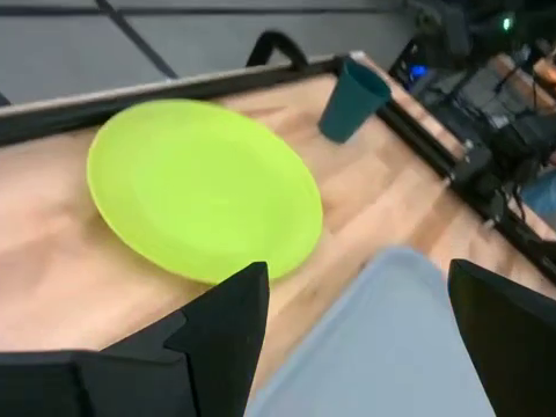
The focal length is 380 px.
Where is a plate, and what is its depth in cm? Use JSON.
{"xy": [203, 189], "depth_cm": 40.8}
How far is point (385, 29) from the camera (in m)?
3.884
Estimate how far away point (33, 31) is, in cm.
155.9
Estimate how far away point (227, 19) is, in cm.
241.5
